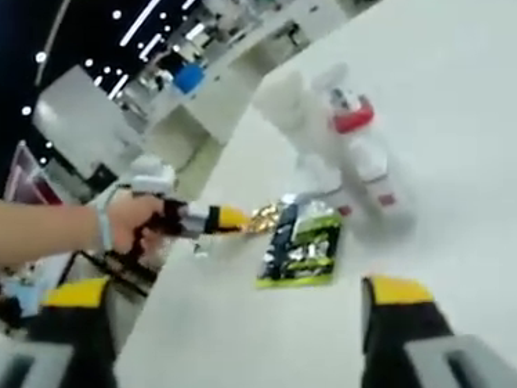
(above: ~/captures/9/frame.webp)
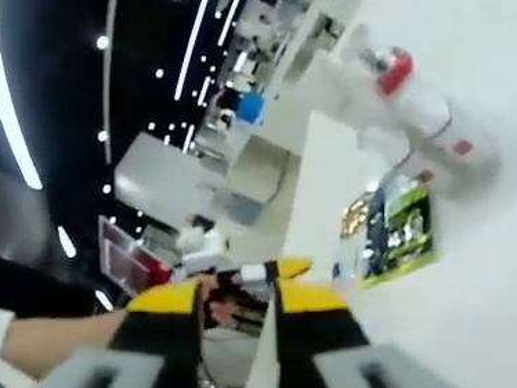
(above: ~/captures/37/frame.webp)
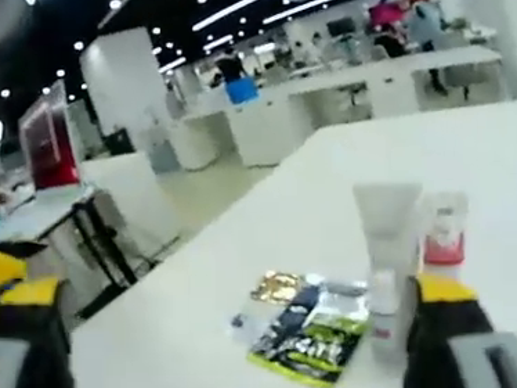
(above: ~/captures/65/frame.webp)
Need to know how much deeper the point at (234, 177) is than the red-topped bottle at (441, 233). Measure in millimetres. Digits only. 2899
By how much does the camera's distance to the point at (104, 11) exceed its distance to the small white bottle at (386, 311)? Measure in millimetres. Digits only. 2890
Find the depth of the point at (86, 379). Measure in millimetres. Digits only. 303
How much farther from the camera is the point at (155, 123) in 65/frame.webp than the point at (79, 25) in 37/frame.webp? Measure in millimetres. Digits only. 2021
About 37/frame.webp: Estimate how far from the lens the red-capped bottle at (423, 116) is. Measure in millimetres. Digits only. 185
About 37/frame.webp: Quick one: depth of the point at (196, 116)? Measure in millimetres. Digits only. 5659
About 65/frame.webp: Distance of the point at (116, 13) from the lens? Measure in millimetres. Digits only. 3311
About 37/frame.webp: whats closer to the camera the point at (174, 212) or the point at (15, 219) point at (15, 219)
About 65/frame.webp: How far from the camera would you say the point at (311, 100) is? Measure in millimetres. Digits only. 2921
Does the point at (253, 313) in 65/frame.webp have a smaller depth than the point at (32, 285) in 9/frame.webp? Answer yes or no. yes
